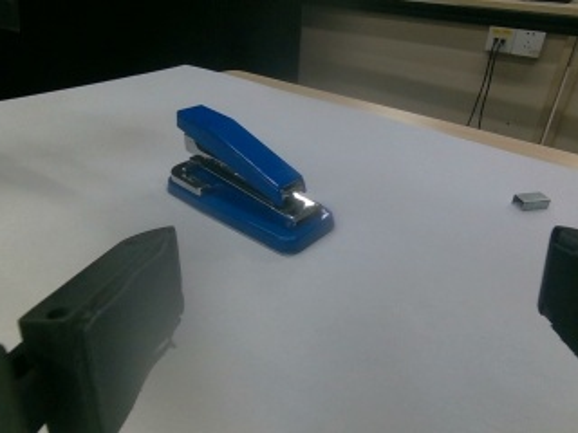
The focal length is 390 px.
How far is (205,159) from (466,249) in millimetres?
195

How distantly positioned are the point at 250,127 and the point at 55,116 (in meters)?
0.220

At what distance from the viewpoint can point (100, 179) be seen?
1.083 ft

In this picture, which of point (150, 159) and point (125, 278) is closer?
point (125, 278)

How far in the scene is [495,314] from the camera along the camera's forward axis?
19.7 centimetres

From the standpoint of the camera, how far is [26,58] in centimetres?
82.7

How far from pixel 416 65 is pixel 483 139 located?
1.133 meters

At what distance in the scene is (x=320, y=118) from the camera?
1.487ft

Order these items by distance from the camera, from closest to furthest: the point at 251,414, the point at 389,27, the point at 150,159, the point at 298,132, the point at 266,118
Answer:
the point at 251,414
the point at 150,159
the point at 298,132
the point at 266,118
the point at 389,27

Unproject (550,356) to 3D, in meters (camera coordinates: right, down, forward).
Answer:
(0.123, 0.066, 0.174)

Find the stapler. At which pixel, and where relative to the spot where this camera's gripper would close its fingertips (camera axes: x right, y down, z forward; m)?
(246, 177), offset (-0.046, -0.032, 0.152)

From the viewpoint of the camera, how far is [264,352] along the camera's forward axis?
0.603 feet

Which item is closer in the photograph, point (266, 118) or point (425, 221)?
point (425, 221)

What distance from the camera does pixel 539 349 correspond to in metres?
0.178

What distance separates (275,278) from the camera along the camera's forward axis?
22.6 cm

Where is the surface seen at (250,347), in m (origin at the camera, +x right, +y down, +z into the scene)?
(-0.018, 0.062, 0.187)

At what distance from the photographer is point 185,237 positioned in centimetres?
26.2

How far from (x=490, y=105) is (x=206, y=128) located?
1384mm
